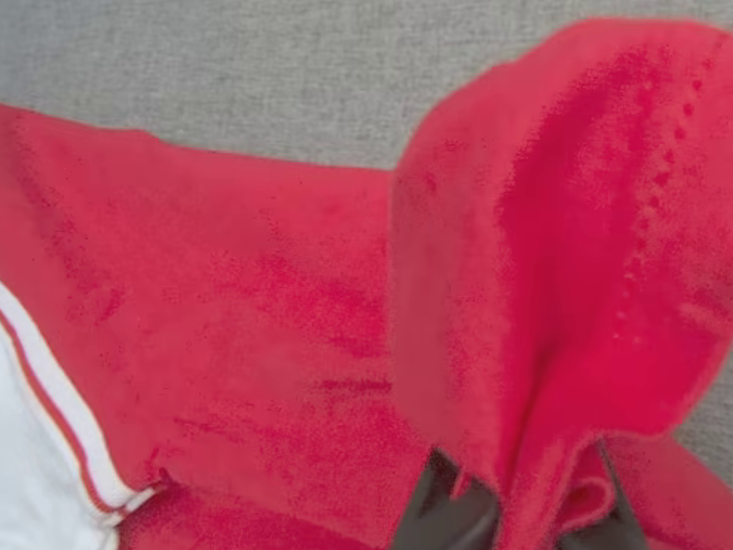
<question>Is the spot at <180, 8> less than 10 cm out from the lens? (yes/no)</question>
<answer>No.</answer>
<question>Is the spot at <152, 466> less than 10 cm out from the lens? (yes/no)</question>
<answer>No.</answer>
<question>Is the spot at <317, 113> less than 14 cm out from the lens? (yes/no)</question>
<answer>No.</answer>
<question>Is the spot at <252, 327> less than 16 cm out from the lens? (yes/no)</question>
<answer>No.</answer>
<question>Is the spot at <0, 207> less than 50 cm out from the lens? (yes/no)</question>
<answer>Yes.</answer>
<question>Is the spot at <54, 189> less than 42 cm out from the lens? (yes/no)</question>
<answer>Yes.</answer>
